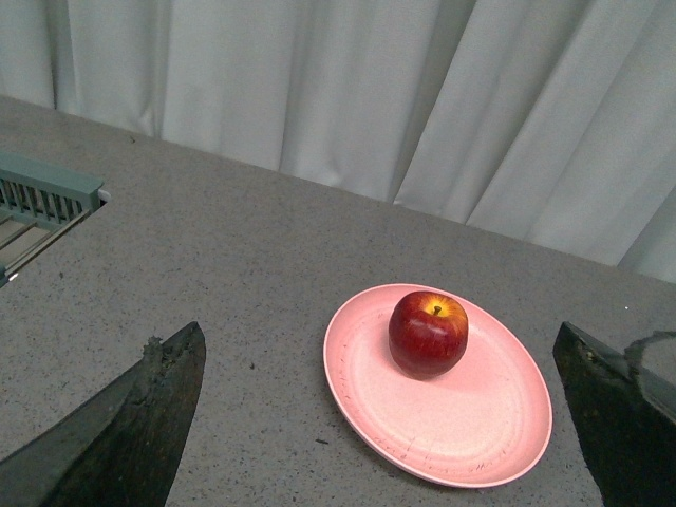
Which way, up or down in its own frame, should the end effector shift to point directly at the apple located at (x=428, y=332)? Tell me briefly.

The gripper should go down.

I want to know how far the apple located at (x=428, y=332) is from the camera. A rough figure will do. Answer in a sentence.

The apple located at (x=428, y=332) is at a depth of 15 inches.

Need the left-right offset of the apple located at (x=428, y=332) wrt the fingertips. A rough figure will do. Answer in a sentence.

The left-right offset of the apple located at (x=428, y=332) with respect to the end effector is 3 inches to the right.

